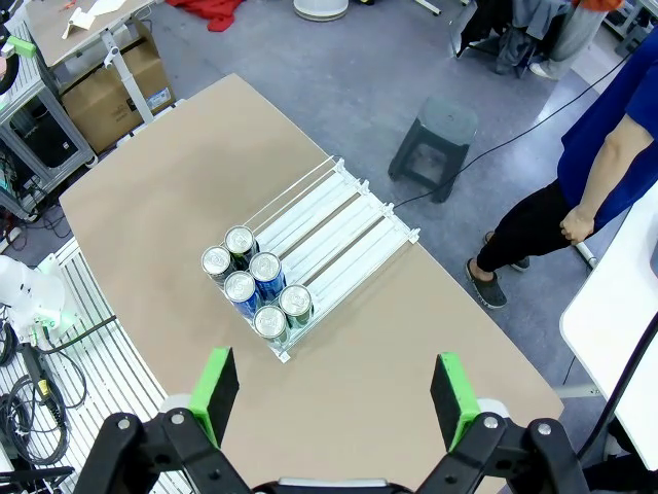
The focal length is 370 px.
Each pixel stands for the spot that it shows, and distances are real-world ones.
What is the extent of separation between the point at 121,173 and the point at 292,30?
6.391ft

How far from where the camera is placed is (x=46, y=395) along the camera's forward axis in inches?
27.49

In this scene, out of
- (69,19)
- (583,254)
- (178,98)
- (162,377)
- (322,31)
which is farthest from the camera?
(322,31)

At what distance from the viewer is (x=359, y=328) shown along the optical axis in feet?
2.325

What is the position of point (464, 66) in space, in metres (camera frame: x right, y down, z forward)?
(0.928, -1.304, 2.182)

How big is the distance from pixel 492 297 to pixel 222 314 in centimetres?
133.7

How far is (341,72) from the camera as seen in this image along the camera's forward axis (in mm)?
2078

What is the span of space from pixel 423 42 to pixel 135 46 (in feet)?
6.130

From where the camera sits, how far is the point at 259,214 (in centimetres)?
78.4

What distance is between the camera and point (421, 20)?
233.4cm

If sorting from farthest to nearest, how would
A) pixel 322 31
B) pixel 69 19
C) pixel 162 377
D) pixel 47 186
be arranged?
pixel 322 31
pixel 47 186
pixel 69 19
pixel 162 377

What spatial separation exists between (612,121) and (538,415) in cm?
72.4

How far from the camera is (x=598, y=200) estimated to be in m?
0.758

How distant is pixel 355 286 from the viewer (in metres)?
0.733

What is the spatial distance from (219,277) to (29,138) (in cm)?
201.7

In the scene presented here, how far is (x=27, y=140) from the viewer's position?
5.258 ft

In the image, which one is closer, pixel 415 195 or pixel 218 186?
pixel 218 186

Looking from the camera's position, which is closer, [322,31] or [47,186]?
[47,186]

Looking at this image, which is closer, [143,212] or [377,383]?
[377,383]

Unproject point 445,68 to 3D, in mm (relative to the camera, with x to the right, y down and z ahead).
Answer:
(780, -1254, 2157)

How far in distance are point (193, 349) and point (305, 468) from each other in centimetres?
31.5

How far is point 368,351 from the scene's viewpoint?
69.5 centimetres

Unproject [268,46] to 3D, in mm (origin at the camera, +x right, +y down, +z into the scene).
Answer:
(-387, -1374, 2132)
